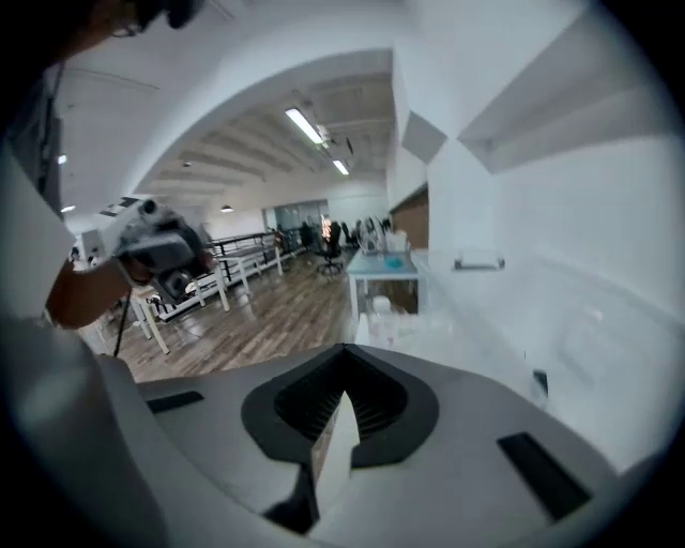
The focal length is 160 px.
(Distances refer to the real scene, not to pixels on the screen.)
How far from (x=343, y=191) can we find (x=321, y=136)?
2.137 metres

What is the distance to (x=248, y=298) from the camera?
8.643 ft

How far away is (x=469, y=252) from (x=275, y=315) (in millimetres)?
2237

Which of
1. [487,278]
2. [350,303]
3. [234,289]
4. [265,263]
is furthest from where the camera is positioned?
[265,263]

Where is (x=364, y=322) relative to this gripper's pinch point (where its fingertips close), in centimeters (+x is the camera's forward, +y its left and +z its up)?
(48.6, -7.6, -14.1)

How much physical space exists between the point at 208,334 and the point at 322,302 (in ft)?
5.403

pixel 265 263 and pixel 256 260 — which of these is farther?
pixel 265 263

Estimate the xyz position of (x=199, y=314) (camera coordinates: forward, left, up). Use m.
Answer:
(2.100, 2.426, -0.711)

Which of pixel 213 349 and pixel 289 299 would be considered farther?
pixel 289 299

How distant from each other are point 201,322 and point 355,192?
4752mm

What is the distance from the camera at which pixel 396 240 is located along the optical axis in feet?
5.929

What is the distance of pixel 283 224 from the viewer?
15.658 ft

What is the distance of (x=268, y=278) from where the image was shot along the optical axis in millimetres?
3569

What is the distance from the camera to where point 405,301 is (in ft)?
7.260

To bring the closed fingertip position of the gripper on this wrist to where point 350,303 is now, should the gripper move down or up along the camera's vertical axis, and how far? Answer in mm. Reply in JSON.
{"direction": "down", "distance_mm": 409}

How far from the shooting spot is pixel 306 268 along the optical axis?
13.689ft

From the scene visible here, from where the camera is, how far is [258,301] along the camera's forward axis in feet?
8.175

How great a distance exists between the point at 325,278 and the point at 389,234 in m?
1.879

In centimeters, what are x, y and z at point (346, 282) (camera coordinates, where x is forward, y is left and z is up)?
(309.8, -0.4, -20.6)

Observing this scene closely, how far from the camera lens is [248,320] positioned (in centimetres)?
195.4

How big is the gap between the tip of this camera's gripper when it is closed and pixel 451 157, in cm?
81.2

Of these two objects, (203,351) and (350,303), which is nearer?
(203,351)

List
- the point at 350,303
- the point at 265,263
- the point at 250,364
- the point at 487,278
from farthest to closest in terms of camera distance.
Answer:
the point at 265,263
the point at 350,303
the point at 250,364
the point at 487,278

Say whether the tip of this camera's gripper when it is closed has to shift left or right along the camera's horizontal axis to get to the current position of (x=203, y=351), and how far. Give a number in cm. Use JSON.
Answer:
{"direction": "left", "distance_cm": 157.0}

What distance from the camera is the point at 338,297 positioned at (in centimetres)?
252.6

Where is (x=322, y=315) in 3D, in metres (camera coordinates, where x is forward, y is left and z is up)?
(2.048, 0.302, -0.570)

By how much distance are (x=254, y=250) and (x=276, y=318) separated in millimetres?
1758
